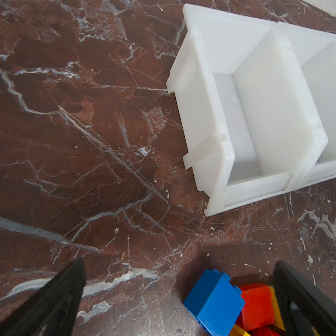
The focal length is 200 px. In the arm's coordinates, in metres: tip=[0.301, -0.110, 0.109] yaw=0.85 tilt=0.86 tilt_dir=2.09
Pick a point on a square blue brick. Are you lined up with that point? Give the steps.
Square blue brick: pixel (214, 301)
Where the gripper would land, going straight down: (137, 254)
Offset right in the image ≈ 0.063 m
Offset up in the image ≈ -0.035 m
Image right, in the arm's axes = (cos(yaw), sin(yaw)) = (cos(0.85), sin(0.85)) = (0.660, 0.751)
Image up, in the arm's axes = (-sin(yaw), cos(yaw)) = (-0.751, 0.660)
Move = offset right * image right + offset up * image up = 0.063 * (0.660, 0.751) + (-0.035) * (-0.751, 0.660) = (0.068, 0.024) m
Goal = tip + move = (0.301, -0.110) + (0.068, 0.024) = (0.369, -0.086) m
Length of the move = sqrt(0.068^2 + 0.024^2) = 0.072 m
Lined up (within 0.02 m)? 0.072 >= 0.02, so no
